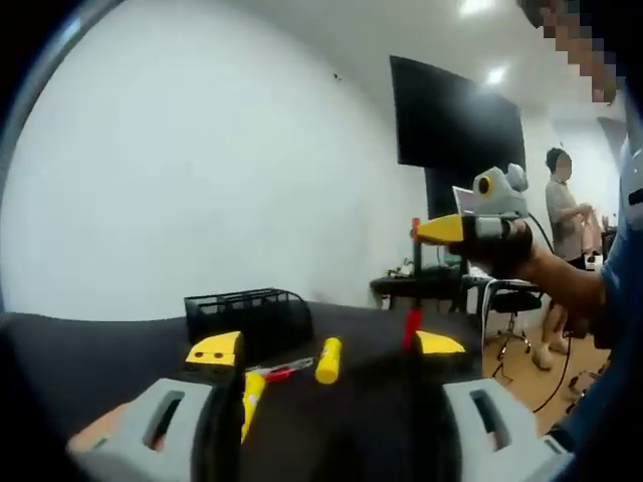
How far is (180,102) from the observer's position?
487 mm

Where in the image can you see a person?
(563,211)

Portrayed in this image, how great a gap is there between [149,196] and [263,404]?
0.59 m

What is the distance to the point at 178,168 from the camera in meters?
0.52

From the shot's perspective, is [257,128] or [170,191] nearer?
[170,191]

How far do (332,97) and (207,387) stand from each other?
60.43 inches

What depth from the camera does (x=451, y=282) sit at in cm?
103.9

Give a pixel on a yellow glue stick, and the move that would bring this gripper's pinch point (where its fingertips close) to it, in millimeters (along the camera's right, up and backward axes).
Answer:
(329, 359), offset (8, -114, -136)

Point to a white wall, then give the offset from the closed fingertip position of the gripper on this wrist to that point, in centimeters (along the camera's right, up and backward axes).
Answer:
(201,171), offset (-39.9, 27.7, -45.7)

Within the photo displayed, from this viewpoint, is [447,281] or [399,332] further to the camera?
[447,281]

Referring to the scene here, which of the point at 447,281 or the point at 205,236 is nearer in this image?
the point at 205,236

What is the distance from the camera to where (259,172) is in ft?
2.52

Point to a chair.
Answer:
(512, 301)

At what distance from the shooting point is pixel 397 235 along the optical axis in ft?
5.54

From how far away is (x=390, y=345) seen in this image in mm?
346

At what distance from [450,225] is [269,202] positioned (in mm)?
714

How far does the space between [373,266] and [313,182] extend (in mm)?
683

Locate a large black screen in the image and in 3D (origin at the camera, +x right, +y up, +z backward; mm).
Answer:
(457,126), at (406, 351, -488)

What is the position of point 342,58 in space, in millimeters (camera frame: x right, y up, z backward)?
(142, 1523, -1290)

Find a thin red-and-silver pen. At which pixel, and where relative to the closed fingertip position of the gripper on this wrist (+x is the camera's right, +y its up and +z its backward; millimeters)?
(276, 370), offset (-66, -133, -132)

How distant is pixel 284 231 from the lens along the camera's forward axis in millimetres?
842

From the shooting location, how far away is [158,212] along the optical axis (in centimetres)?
46.7

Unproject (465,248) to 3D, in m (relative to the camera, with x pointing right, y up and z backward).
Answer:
(0.147, -0.008, -0.187)
